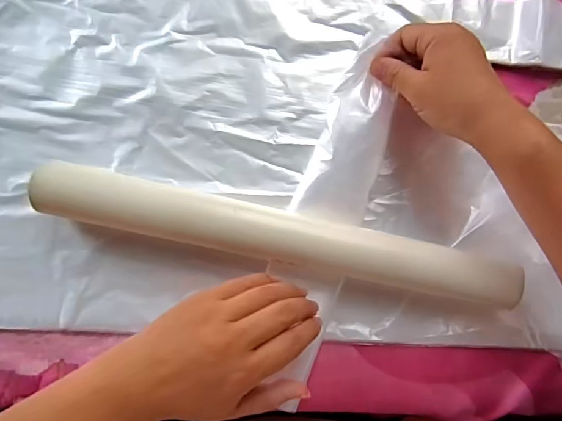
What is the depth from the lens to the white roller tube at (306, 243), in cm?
31.1
